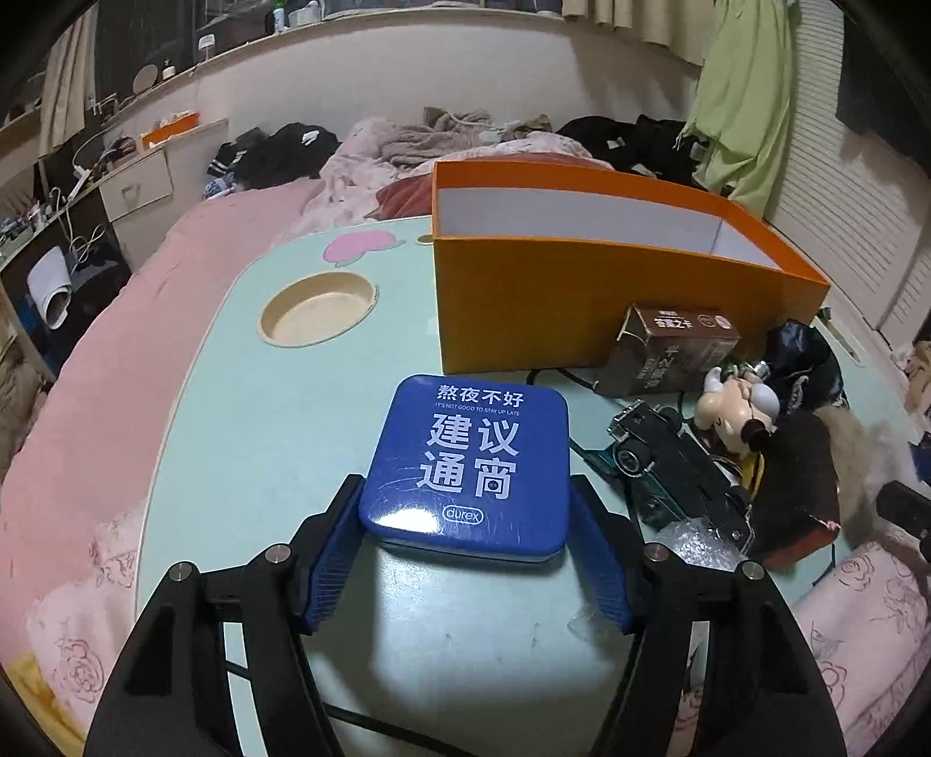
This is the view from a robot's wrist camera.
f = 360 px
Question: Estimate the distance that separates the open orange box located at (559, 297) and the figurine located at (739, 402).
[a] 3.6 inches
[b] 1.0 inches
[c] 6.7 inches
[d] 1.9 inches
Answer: a

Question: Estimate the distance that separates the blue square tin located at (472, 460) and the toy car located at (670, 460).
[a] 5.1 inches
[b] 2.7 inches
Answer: b

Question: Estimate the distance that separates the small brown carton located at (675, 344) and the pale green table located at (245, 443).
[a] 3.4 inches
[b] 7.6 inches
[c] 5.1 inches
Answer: b

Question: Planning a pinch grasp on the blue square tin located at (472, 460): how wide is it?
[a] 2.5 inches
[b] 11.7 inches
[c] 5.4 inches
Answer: a

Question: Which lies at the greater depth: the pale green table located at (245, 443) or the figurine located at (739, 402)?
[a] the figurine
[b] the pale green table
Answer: b

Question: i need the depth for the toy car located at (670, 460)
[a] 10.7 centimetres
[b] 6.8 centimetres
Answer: a

